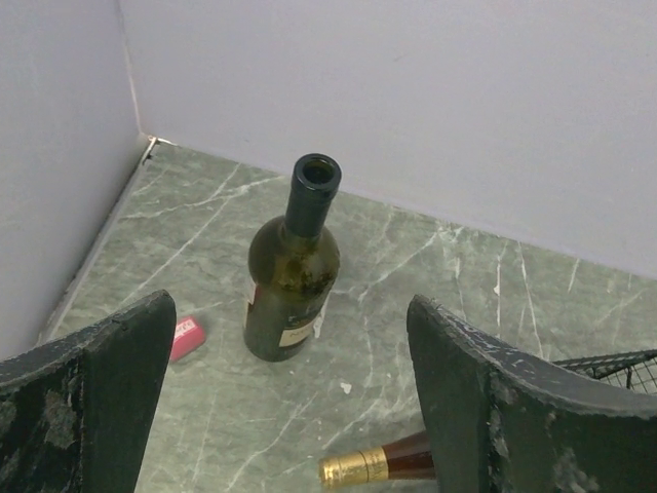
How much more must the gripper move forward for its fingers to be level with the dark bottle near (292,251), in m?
Approx. 0.121 meters
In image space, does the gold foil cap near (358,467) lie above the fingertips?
No
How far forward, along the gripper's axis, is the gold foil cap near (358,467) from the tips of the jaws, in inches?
Approx. 0.8 inches
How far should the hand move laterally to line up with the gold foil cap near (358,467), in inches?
2.1 inches right
